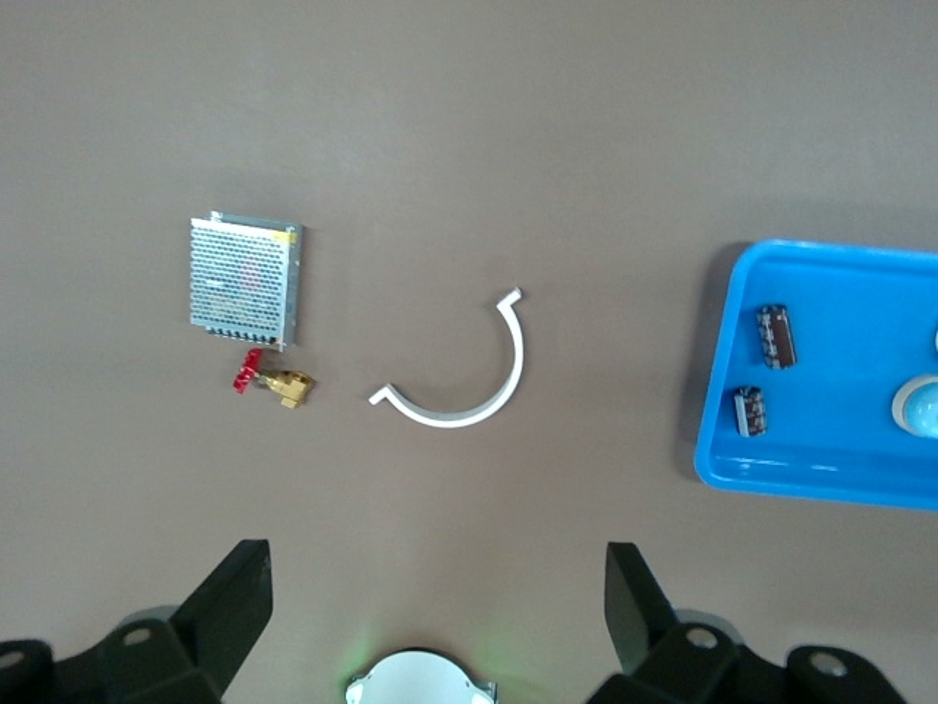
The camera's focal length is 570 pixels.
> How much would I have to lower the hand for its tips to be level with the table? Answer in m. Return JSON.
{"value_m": 0.454}
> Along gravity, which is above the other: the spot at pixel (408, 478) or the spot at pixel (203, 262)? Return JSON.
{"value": "spot at pixel (203, 262)"}
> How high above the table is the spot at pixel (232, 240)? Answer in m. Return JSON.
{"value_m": 0.035}
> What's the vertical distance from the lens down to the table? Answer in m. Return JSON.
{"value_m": 0.595}
